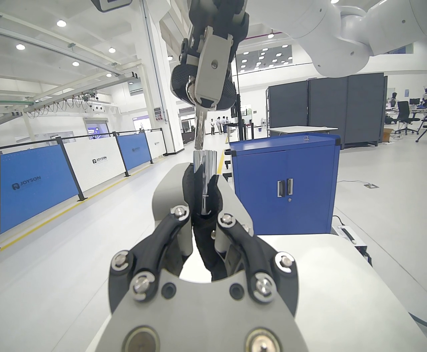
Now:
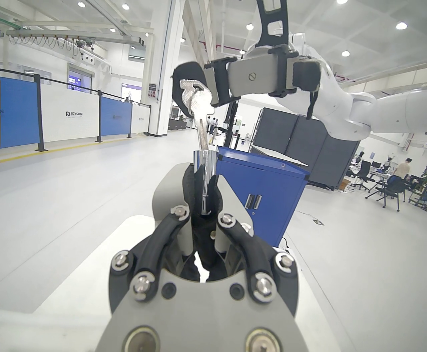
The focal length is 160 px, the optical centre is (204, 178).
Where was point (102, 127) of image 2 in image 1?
[126, 163]
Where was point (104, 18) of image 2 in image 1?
[98, 68]
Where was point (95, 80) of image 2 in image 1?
[110, 124]
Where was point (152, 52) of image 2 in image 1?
[147, 80]
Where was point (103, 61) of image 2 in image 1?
[110, 105]
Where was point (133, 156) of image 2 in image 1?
[159, 179]
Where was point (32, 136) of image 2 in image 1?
[71, 190]
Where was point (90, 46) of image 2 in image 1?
[95, 97]
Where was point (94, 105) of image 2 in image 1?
[113, 146]
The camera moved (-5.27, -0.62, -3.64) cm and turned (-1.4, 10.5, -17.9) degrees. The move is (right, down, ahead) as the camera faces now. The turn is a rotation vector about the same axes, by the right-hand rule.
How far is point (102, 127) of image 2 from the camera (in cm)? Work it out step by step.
Match in image 1: (126, 163)
Lens distortion: small
Without the rotation = (126, 163) rotated by (1.4, -10.5, 17.9) degrees = (96, 126)
Disparity in x = 96 - 102 = -6 px, too small to triangulate
Estimated depth: about 380.3 cm
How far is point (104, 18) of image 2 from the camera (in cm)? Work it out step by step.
Match in image 1: (98, 68)
Lens distortion: too large to triangulate
Estimated depth: about 432.8 cm
